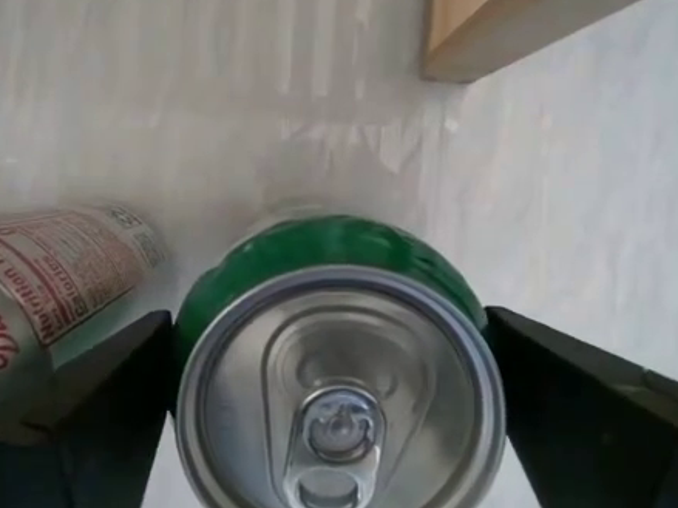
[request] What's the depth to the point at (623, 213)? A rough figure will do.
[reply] 0.21 metres
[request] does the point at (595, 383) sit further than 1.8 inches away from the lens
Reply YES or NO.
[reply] YES
